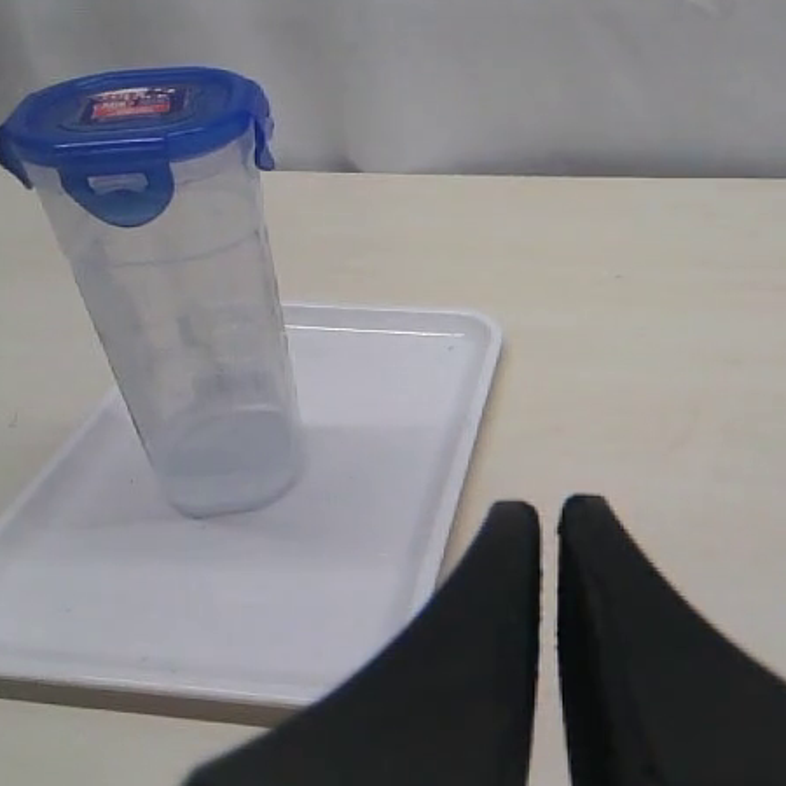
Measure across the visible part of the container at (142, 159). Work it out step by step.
Actual size ≈ 17.7 cm
Opposite edges: (127, 72), (167, 497)
Size in the image = sqrt((167 - 127)^2 + (497 - 72)^2) = 427 px
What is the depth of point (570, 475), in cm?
40.2
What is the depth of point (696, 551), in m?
0.36
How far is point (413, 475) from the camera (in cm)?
40.5
